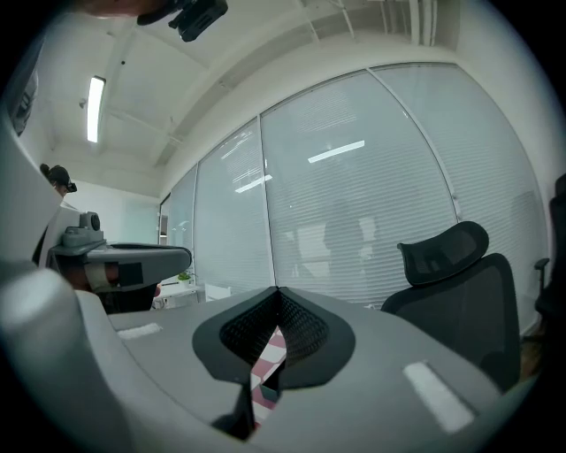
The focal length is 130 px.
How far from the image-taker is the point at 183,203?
1.655 meters

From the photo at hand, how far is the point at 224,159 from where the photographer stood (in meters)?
1.248

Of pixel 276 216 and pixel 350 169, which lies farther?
pixel 276 216

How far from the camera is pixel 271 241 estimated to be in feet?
2.769

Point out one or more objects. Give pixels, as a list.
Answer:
- cloth (268, 363)

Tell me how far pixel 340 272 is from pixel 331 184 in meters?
0.468

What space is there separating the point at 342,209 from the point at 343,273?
0.330 metres

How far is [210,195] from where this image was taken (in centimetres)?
127.3

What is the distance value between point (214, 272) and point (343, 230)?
3.685 ft

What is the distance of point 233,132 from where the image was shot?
124.6cm

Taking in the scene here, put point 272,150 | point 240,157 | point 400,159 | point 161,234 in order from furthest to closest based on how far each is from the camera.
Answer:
point 161,234, point 240,157, point 272,150, point 400,159

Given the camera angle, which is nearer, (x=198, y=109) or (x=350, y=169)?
(x=350, y=169)

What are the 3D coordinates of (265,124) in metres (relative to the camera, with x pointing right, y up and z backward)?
(-0.148, 0.862, -1.023)

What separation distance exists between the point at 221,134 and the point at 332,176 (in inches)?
57.30

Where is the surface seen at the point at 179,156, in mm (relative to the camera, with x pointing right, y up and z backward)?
(-2126, 1351, -2176)

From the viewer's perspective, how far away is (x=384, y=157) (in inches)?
22.15

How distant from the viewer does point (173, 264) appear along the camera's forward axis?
3.90 inches

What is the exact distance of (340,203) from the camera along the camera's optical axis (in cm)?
66.3
